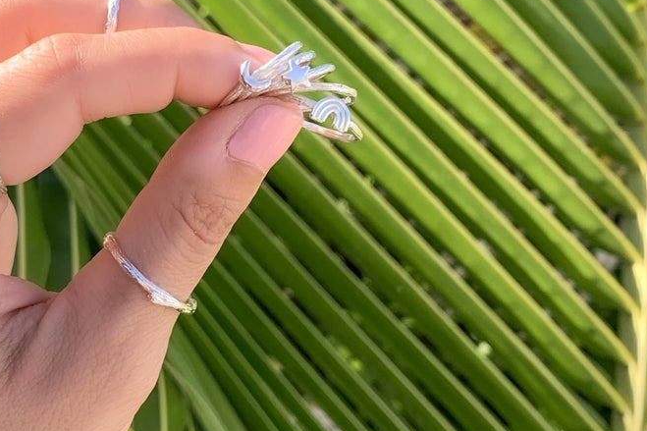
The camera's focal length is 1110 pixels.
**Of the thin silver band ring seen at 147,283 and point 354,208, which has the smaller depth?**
the thin silver band ring seen at 147,283

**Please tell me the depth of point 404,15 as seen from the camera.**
about 23.2 centimeters

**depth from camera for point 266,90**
about 18.2 centimeters

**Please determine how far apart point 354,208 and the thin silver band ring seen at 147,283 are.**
about 7.0 centimeters

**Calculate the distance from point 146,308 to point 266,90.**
about 4.1 centimeters

